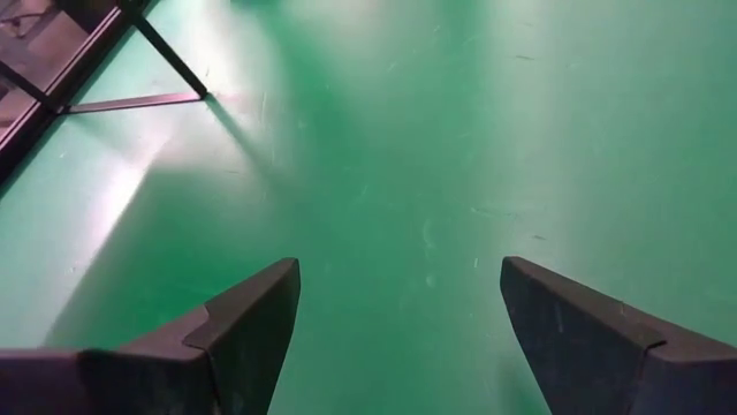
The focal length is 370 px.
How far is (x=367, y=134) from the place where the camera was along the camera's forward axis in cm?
22.8

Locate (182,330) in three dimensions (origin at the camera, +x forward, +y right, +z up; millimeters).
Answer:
(65, -33, -21)

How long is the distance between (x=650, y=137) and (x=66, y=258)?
0.36 meters

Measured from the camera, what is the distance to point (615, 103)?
0.19 meters

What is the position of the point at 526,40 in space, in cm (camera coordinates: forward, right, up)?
(22.7, 9.6, 10.4)

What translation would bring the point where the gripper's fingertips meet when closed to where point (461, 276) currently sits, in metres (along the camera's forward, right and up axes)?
(0.055, 0.030, -0.010)

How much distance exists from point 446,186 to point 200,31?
333mm

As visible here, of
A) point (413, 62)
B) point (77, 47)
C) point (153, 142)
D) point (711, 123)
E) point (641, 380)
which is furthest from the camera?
point (77, 47)

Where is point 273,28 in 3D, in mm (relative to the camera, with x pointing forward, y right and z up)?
(337, -89, 166)

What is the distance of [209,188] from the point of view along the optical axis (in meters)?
0.25

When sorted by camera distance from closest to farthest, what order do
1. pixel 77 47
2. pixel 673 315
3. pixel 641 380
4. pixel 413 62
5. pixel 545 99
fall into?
pixel 641 380, pixel 673 315, pixel 545 99, pixel 413 62, pixel 77 47

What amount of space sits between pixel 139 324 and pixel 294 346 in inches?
3.97

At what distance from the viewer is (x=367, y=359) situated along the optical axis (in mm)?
159

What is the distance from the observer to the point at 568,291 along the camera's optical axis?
0.08 m

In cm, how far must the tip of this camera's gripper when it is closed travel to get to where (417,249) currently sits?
7.0

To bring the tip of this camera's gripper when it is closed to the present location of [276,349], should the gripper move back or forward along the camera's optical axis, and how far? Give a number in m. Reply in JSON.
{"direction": "back", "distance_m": 0.022}

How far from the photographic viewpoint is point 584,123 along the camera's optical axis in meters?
0.18

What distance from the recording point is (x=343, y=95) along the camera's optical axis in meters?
0.26

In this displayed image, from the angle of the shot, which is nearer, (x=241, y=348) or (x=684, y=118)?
(x=241, y=348)

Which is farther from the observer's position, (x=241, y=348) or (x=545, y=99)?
(x=545, y=99)

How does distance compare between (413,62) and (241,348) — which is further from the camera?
(413,62)

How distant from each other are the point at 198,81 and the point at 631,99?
0.982 ft

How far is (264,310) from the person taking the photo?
79 millimetres

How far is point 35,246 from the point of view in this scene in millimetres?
278

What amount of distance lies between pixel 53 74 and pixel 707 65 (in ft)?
1.84

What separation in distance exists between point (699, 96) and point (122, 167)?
1.230 ft

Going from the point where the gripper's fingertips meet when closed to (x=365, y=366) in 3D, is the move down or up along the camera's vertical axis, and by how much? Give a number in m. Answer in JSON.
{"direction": "down", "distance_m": 0.047}
